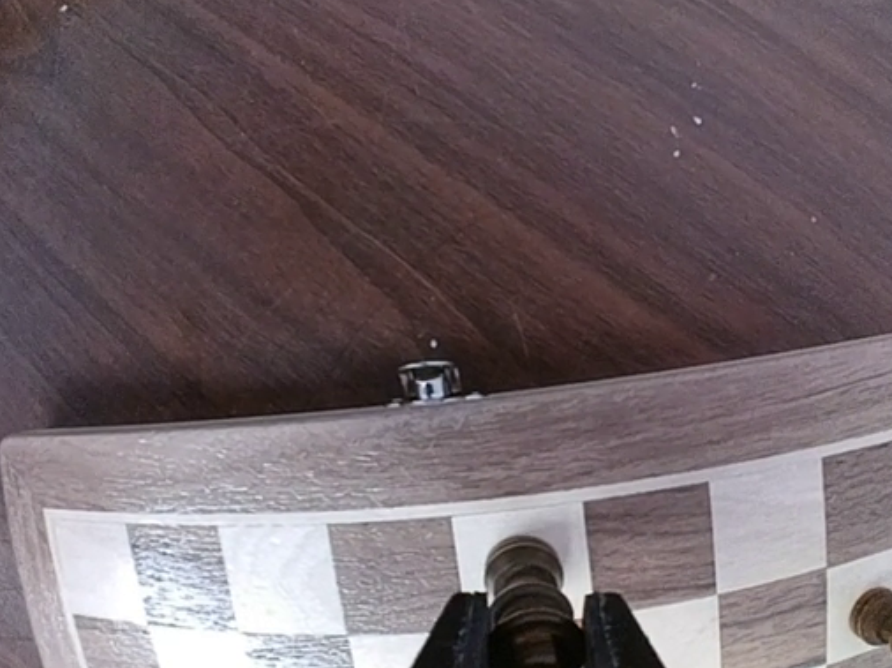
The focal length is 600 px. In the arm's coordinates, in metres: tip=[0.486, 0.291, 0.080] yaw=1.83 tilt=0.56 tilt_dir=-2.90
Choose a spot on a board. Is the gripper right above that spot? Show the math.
Board: at (219, 578)
Where the gripper would land: (536, 621)
Offset right in the picture ≈ -0.081 m
Offset up in the picture ≈ -0.010 m (measured in the arm's xy plane; from this camera angle, the point appears above the landing spot)
Picture right, in the arm's axes = (cos(yaw), sin(yaw)) = (cos(1.83), sin(1.83)) = (-0.256, 0.967)
Picture up, in the arm's axes = (-sin(yaw), cos(yaw)) = (-0.967, -0.256)
Move = offset right · picture right + offset up · picture up = -0.081 · (-0.256, 0.967) + (-0.010) · (-0.967, -0.256) = (0.030, -0.076) m
New position = tip + move = (0.486, 0.291) + (0.030, -0.076) = (0.516, 0.215) m
Length of the move = √(0.030² + (-0.076)²) = 0.082 m
Lined up (within 0.02 m)? 0.082 ≥ 0.02, so no
